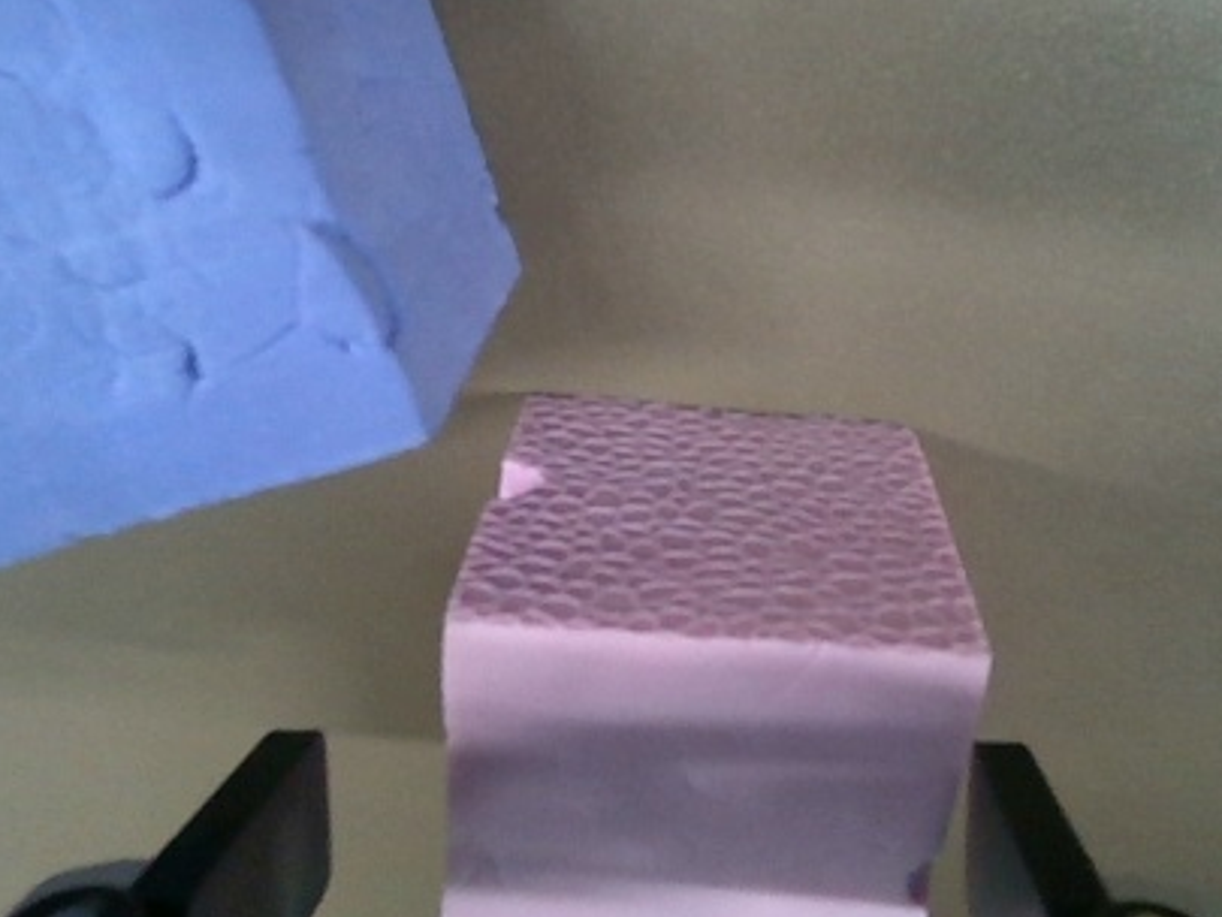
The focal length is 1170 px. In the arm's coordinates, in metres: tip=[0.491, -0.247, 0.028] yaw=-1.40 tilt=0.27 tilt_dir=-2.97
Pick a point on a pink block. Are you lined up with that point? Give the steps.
Pink block: at (716, 640)
Going straight down, the gripper lands at: (648, 808)
Error right in the image: about 0.011 m
Error up in the image: about 0.044 m
Image right, in the arm's axes = (cos(yaw), sin(yaw)) = (cos(-1.40), sin(-1.40)) = (0.170, -0.985)
Image up, in the arm's axes = (-sin(yaw), cos(yaw)) = (0.985, 0.170)
Move = error right * image right + error up * image up = 0.011 * (0.170, -0.985) + 0.044 * (0.985, 0.170) = (0.045, -0.003) m
New position = tip + move = (0.491, -0.247) + (0.045, -0.003) = (0.536, -0.250) m
Distance to move = sqrt(0.045^2 + (-0.003)^2) = 0.045 m
Lined up (within 0.02 m)? 0.045 >= 0.02, so no
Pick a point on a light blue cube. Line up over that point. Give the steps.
Light blue cube: at (125, 233)
Going straight down, the gripper lands at: (648, 808)
Error right in the image: about -0.043 m
Error up in the image: about 0.091 m
Image right, in the arm's axes = (cos(yaw), sin(yaw)) = (cos(-1.40), sin(-1.40)) = (0.170, -0.985)
Image up, in the arm's axes = (-sin(yaw), cos(yaw)) = (0.985, 0.170)
Move = error right * image right + error up * image up = -0.043 * (0.170, -0.985) + 0.091 * (0.985, 0.170) = (0.082, 0.058) m
New position = tip + move = (0.491, -0.247) + (0.082, 0.058) = (0.573, -0.189) m
Distance to move = sqrt(0.082^2 + 0.058^2) = 0.100 m
Already lined up (within 0.02 m)? 0.100 >= 0.02, so no
